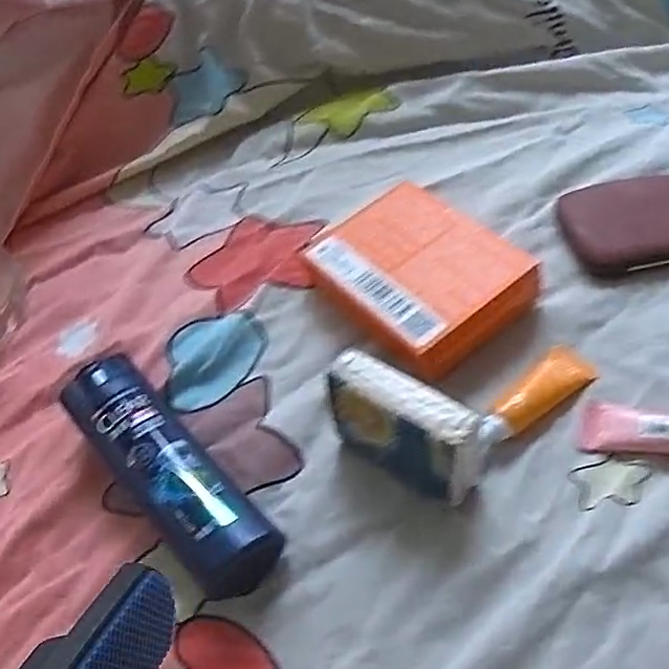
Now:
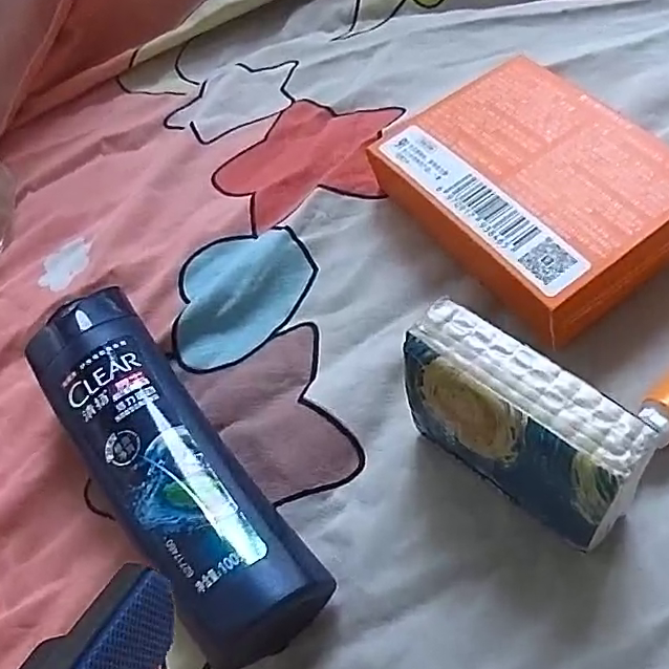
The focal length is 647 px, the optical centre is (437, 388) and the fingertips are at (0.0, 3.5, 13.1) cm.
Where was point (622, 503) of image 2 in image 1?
[473, 477]
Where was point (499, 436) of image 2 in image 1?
[386, 431]
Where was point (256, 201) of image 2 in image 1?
[221, 292]
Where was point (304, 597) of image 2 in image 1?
[266, 542]
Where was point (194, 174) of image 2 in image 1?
[172, 272]
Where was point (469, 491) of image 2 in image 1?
[373, 476]
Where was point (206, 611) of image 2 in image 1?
[201, 553]
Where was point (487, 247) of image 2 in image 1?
[379, 318]
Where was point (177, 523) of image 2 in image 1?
[181, 499]
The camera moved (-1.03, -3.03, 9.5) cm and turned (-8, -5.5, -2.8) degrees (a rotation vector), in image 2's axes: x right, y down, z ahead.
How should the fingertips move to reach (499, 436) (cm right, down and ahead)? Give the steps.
In image 1: (386, 431)
Lens distortion: small
Without the rotation = (386, 431) rotated by (8, 5.5, 2.8) degrees = (448, 339)
Shift in y = 339 - 436 = -97 px
Pixels from centre = 339 - 388 = -49 px
Depth = (focal length * move down - pixels from centre * move ahead) / shift = (647 * (-3.03) - (-49) * 9.5) / (-97) = (-1960.41 - (-465.5)) / (-97) = -1494.91 / (-97) = 15.4 cm
Right of the camera = (x - centre x) * depth / focal length = (499 - 437) * 15.4 / 647 = 1.5 cm
Down from the camera = (y - centre y) * depth / focal length = (436 - 388) * 15.4 / 647 = 1.1 cm
From the fingertips = (right, down, depth) - fingertips = (1.5, 1.1, 15.4) - (0.0, 3.5, 13.1) = (1.5, -2.4, 2.3) cm
Is that point where the fingertips would close? no
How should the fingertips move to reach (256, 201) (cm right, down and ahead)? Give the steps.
In image 1: (221, 292)
Lens distortion: too large to triangulate
Depth by eye ≈ 24.1 cm
Right of the camera ≈ -7.1 cm
Down from the camera ≈ -7.4 cm
From the fingertips = (right, down, depth) - fingertips = (-7.1, -7.4, 24.1) - (0.0, 3.5, 13.1) = (-7.1, -10.9, 11.0) cm
Is that point where the fingertips would close? no
